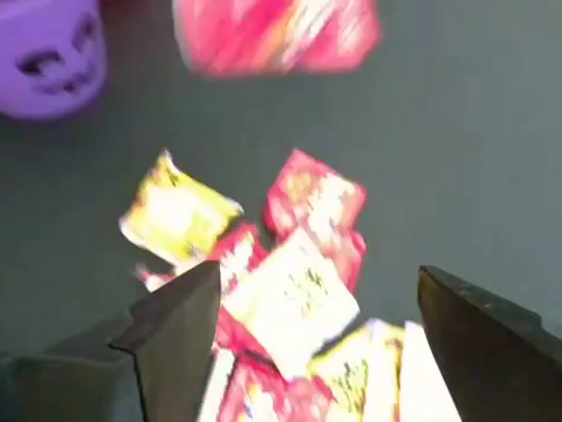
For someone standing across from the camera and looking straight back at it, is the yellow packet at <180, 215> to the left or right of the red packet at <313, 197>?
right
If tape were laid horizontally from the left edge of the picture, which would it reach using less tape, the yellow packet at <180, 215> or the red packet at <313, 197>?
the yellow packet
